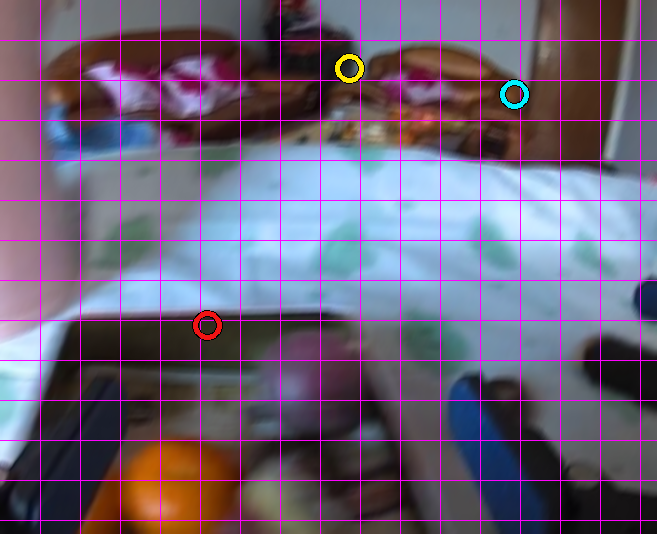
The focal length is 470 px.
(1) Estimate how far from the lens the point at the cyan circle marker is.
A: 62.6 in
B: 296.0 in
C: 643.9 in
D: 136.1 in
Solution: D
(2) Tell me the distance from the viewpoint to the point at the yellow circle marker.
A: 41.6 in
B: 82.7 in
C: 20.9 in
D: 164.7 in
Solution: D
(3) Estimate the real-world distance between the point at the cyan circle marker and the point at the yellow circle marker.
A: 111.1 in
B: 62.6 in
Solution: B
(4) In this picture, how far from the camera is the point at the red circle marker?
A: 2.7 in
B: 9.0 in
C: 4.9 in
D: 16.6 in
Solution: B
